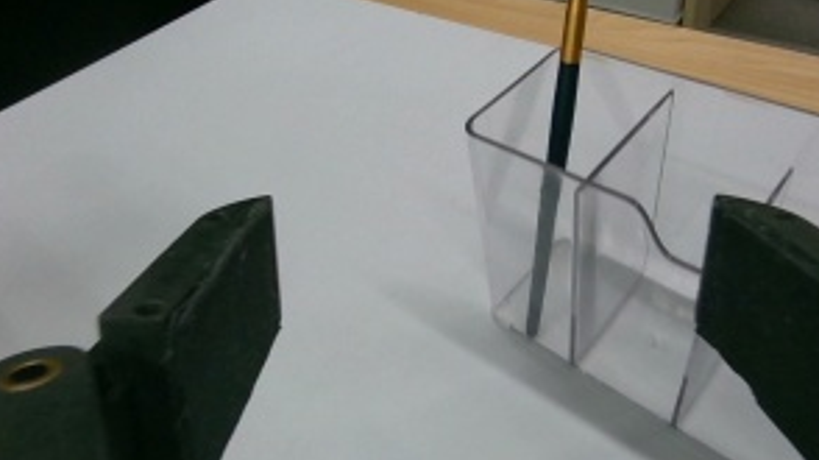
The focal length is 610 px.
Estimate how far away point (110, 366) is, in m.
0.064
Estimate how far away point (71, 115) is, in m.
0.436
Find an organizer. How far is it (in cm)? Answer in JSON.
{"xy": [681, 140], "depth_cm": 20.7}
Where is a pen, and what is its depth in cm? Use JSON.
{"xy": [566, 115], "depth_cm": 21.3}
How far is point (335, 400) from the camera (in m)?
0.239
